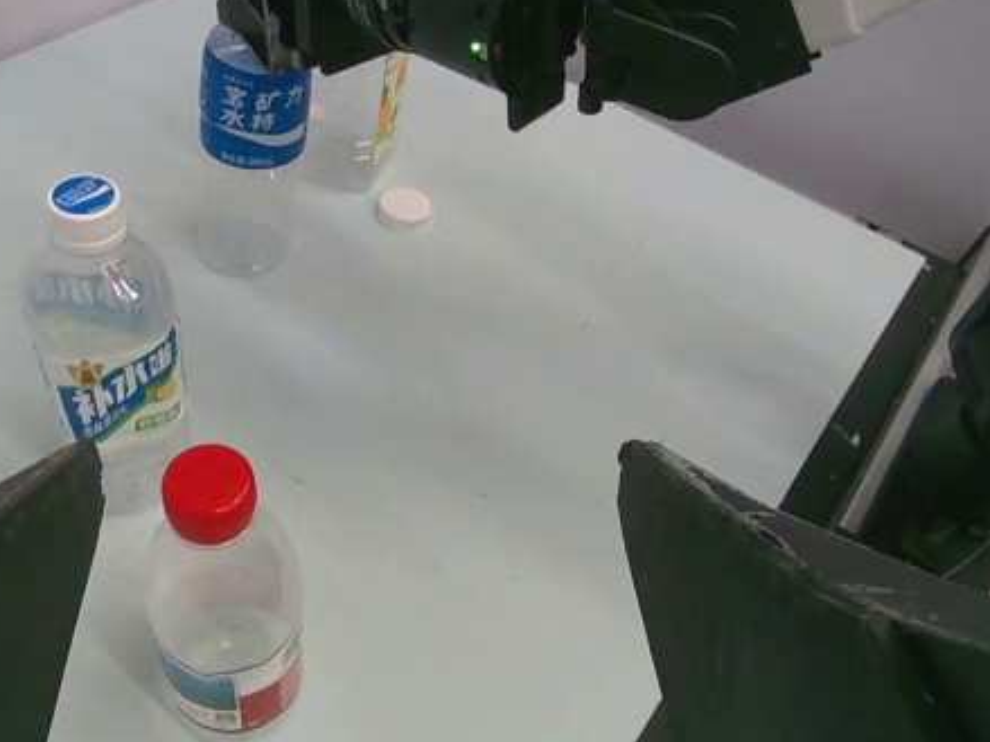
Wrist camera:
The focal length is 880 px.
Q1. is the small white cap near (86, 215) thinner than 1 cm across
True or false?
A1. False.

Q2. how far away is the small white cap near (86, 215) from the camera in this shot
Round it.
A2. Maybe 14 in.

